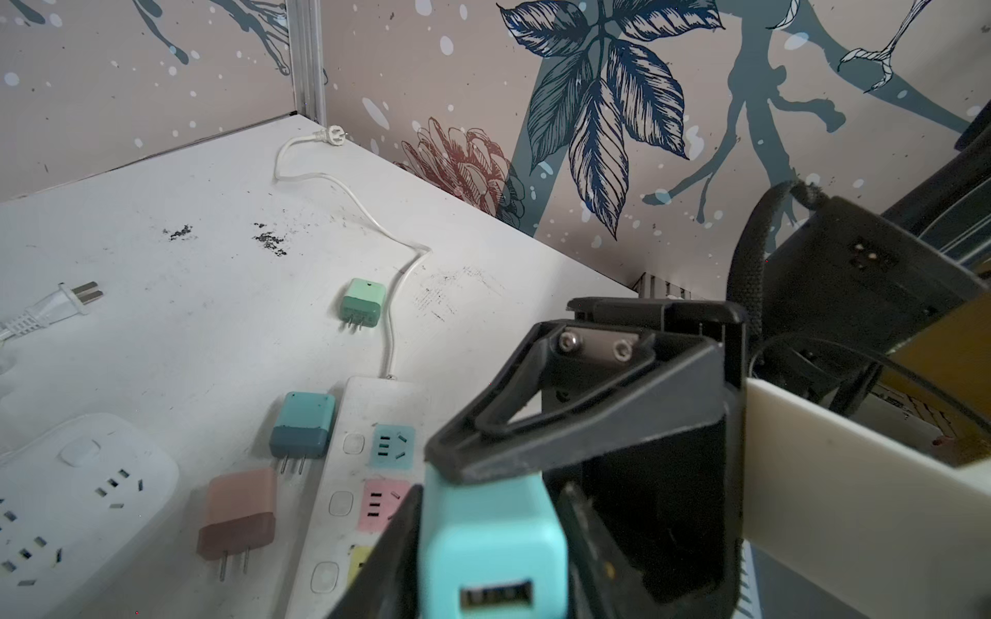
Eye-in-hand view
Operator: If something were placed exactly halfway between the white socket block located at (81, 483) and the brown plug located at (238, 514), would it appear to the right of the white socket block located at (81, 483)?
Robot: Yes
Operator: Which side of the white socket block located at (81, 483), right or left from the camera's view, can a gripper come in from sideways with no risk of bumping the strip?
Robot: Left
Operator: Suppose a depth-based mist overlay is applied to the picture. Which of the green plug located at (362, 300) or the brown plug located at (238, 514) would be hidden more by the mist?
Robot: The green plug
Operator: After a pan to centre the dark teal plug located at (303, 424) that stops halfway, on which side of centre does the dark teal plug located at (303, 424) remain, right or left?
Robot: Left
